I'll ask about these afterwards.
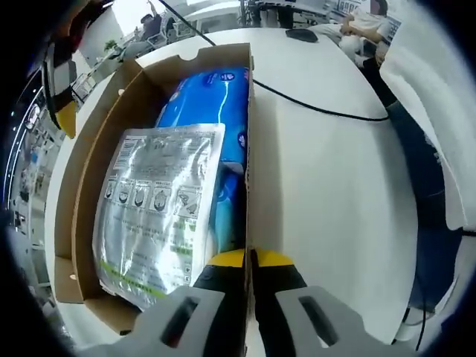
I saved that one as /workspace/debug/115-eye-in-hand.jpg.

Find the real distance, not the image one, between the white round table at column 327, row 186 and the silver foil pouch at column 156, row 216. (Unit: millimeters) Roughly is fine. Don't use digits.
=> One hundred sixty-five millimetres.
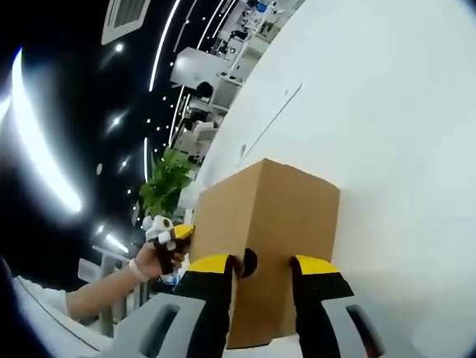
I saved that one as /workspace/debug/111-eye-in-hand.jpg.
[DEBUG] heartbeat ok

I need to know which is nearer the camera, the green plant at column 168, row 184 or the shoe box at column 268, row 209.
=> The shoe box.
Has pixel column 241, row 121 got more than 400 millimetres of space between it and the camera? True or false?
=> True.
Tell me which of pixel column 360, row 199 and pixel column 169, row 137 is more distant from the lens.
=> Pixel column 169, row 137.
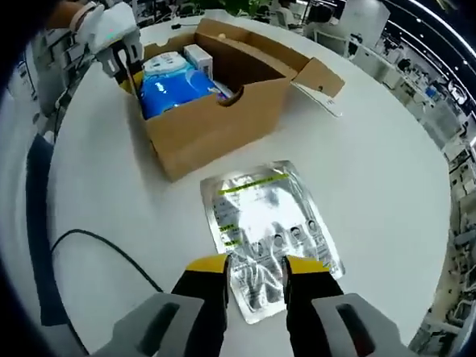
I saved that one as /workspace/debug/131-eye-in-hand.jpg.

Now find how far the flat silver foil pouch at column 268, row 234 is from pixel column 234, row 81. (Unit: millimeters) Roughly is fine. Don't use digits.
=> Two hundred twenty millimetres.
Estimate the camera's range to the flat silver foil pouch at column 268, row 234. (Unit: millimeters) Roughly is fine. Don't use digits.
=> One hundred sixty-four millimetres.
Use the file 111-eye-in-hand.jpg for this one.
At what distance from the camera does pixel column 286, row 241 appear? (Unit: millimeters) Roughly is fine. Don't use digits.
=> One hundred thirteen millimetres.
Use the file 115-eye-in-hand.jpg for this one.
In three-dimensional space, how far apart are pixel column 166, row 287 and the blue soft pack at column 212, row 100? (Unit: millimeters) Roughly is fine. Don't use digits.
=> One hundred sixty millimetres.
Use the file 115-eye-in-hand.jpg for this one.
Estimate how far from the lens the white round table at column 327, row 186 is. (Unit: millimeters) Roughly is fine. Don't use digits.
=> One hundred fifty-seven millimetres.
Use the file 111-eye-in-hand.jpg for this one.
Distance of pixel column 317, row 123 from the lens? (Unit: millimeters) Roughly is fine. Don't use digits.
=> Two hundred seventeen millimetres.
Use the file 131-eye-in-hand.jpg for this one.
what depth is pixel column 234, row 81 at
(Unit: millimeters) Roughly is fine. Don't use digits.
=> Two hundred thirty-two millimetres.
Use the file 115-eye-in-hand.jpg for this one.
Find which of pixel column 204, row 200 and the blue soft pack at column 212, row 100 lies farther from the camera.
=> The blue soft pack at column 212, row 100.
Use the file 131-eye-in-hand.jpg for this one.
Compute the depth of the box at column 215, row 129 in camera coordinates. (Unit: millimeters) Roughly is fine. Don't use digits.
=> One hundred sixty-two millimetres.
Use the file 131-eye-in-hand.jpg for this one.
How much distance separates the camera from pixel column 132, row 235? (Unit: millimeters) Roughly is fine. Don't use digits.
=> One hundred fifty-three millimetres.
